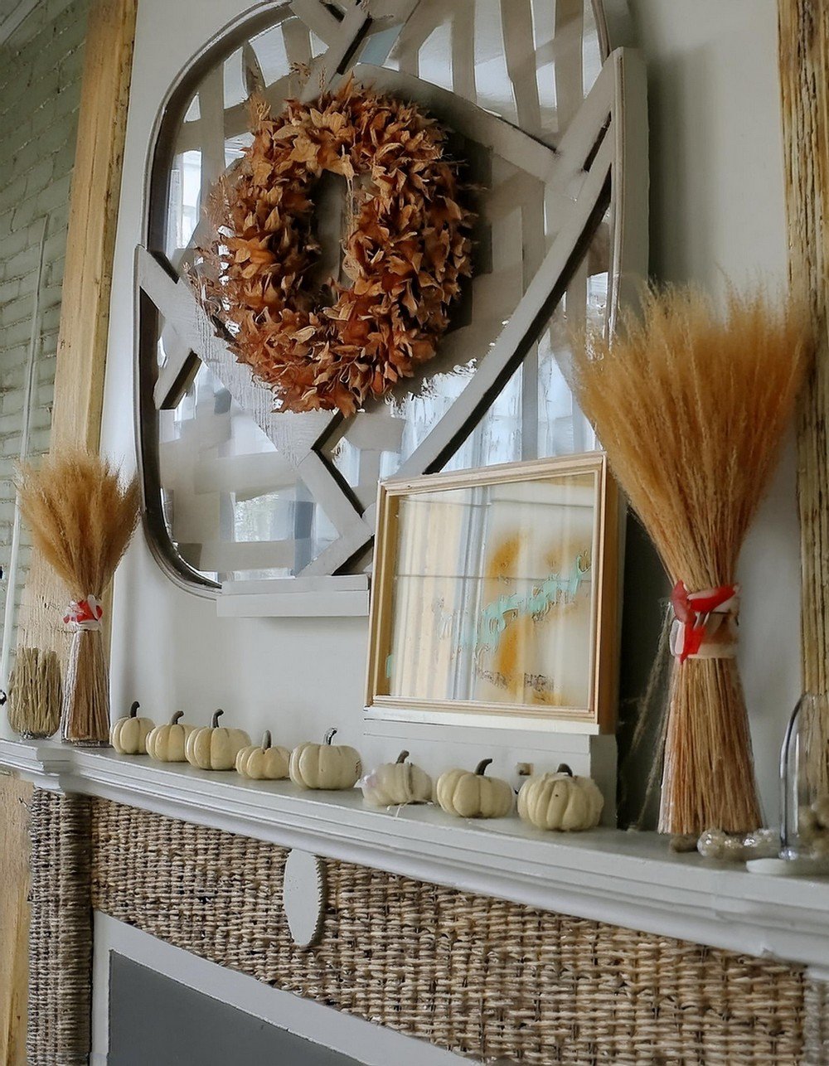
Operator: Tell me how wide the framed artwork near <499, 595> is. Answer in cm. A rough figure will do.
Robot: 30
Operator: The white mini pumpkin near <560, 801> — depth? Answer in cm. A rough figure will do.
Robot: 162
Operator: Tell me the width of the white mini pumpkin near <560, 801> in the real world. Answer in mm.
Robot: 80
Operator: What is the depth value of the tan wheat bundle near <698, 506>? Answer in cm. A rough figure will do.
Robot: 157
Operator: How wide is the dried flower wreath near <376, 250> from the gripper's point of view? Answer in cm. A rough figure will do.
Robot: 39
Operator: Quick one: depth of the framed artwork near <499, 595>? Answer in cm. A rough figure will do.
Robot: 180
